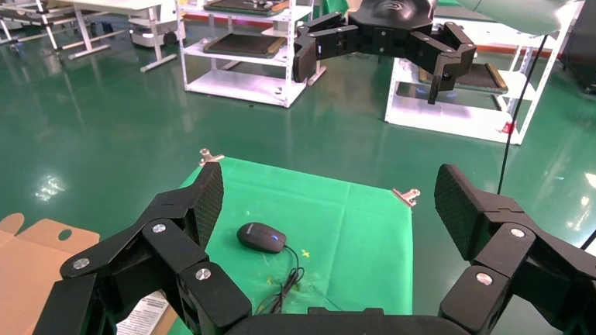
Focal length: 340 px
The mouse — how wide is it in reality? 5.3 centimeters
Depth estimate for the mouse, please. 71.0 centimeters
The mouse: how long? 10.3 centimeters
